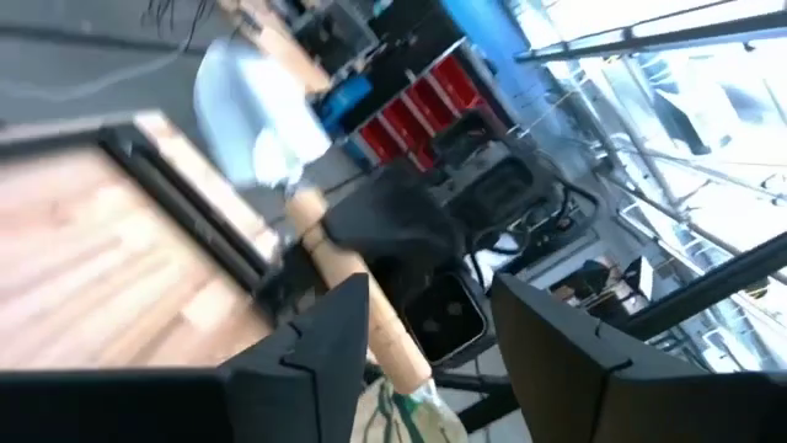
* **fingers to the wooden handle at (x=406, y=367) forward along the tool axis:** 1.3 inches
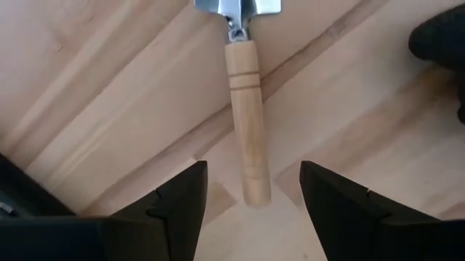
* **fingers to the wooden handle at (x=241, y=51) forward along the tool axis:** 1.3 inches
